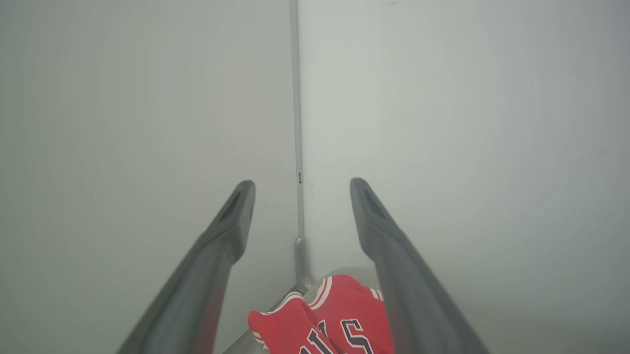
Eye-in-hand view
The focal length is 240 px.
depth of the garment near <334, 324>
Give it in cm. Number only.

29.1

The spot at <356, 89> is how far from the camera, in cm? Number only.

63.3

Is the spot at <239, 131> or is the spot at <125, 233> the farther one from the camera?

spot at <239, 131>

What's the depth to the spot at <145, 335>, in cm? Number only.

5.0

